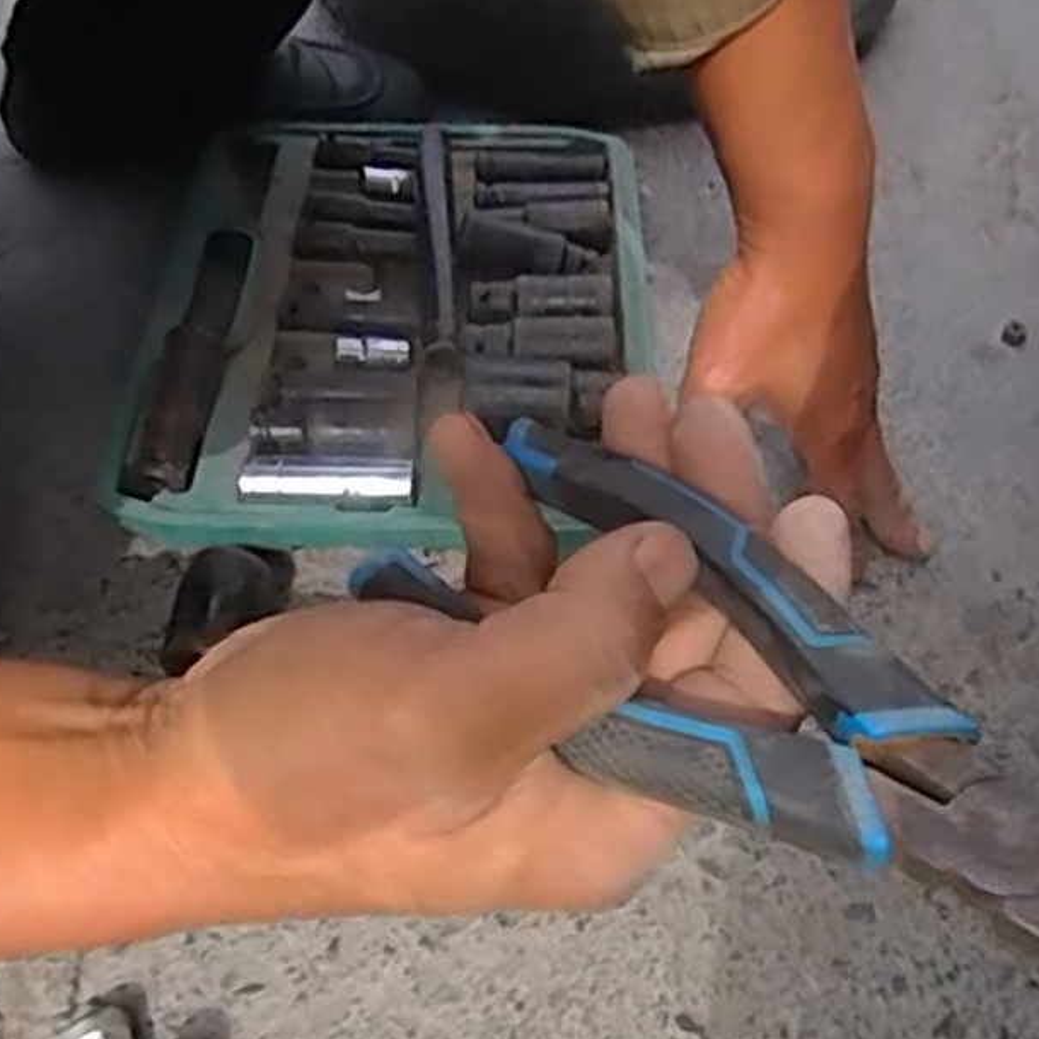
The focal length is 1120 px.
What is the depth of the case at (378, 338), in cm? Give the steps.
Edge pixels: (136, 352), (652, 348)
Physical span ≈ 27.7 cm
Apparent span = √((652 - 136)² + (352 - 348)²) = 516 px
Distance from the camera = focal length × physical span / apparent span = 1120 × 27.7 / 516 = 60.1 cm
